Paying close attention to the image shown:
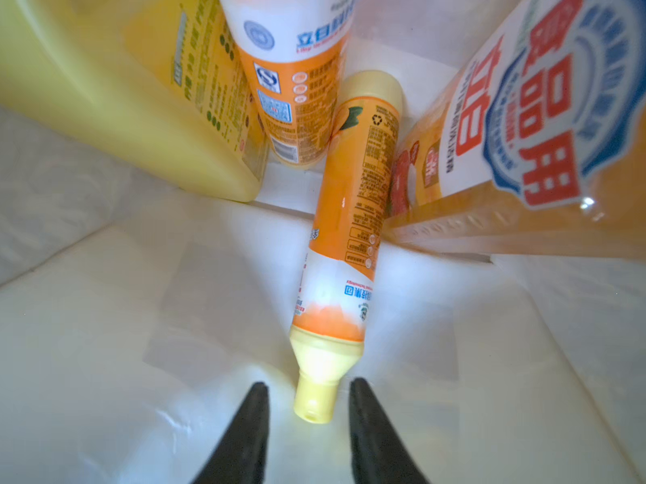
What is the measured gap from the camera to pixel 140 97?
8.2cm

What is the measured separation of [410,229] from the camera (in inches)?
7.13

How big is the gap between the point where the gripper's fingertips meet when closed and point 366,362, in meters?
0.132

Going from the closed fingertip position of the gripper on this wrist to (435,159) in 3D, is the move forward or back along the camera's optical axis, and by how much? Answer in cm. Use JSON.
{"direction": "forward", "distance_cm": 4.4}

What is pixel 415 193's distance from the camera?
163 mm

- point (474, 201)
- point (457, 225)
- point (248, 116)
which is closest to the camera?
point (474, 201)

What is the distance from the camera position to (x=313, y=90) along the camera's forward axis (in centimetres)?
12.6

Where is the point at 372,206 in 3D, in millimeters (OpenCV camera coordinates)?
(33, -23, 188)

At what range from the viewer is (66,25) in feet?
0.186

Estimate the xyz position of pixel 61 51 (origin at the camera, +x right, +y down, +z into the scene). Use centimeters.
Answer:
(-6.2, -4.2, 6.0)

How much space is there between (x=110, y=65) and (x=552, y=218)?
0.132m

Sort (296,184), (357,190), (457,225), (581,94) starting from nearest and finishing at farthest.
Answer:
(581,94) → (457,225) → (357,190) → (296,184)

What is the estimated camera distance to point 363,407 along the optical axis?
0.081m

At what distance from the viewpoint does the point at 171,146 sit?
116 millimetres

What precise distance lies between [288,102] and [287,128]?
0.026m

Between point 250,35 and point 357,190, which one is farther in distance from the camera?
point 357,190

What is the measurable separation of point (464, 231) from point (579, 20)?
78 millimetres

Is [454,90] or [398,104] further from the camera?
[398,104]

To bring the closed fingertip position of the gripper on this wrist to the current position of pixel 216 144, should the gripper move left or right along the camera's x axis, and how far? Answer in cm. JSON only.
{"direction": "left", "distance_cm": 4.9}

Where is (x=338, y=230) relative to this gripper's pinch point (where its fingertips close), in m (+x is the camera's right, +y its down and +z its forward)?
(0.014, -0.057, 0.087)

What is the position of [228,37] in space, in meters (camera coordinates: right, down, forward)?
(-0.044, -0.087, 0.121)

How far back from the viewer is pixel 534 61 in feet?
0.277

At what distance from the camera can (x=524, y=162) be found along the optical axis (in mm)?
86

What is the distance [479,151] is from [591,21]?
0.133 ft

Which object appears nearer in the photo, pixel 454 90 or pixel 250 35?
pixel 250 35

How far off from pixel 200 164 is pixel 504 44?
0.460 ft

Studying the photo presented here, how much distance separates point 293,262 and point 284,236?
0.077 ft
